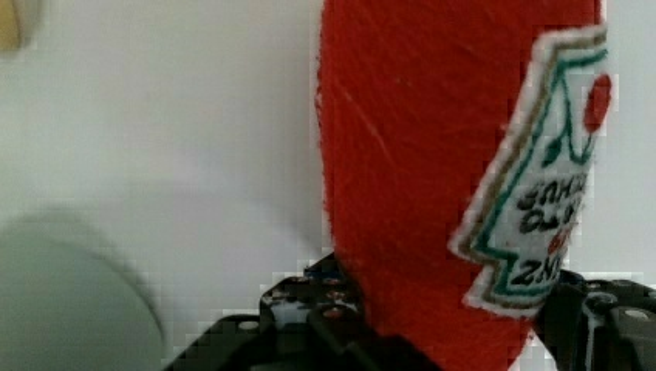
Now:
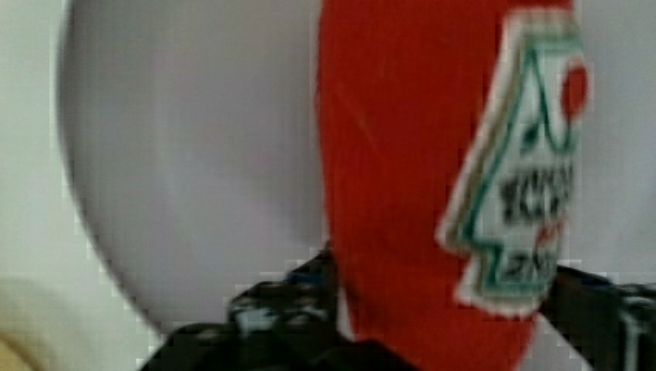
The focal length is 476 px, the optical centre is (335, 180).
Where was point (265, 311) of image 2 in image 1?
on the gripper
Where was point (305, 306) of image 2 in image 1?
on the gripper
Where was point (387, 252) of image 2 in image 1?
moved
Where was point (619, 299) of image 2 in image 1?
on the gripper
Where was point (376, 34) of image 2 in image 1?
moved
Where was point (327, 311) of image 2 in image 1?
on the gripper
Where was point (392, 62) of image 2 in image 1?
moved
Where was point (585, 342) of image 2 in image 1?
on the gripper
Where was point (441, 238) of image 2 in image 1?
moved
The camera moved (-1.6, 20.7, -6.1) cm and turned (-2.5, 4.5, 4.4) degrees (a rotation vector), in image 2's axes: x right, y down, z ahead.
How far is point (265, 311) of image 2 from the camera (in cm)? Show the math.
Match in image 1: it moves with the camera, so can't triangulate
Depth by eye: about 11.0 cm
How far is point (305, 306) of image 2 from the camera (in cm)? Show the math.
Match in image 1: it moves with the camera, so can't triangulate
Depth by eye: about 11.4 cm
